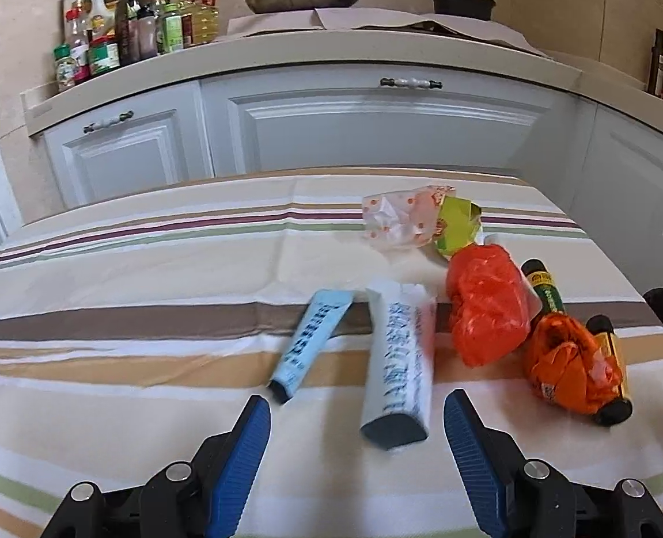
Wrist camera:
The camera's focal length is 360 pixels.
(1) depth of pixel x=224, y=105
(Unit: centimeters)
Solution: 60.6 cm or so.
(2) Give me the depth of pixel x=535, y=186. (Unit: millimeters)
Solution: It's 749 mm away.
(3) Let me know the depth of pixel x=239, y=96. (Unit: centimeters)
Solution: It's roughly 59.9 cm from the lens.
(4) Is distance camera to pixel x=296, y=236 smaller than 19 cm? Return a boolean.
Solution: False
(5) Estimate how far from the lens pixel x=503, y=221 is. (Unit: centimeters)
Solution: It's about 30.4 cm away.
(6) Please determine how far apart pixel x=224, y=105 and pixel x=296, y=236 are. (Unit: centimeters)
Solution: approx 46.8 cm
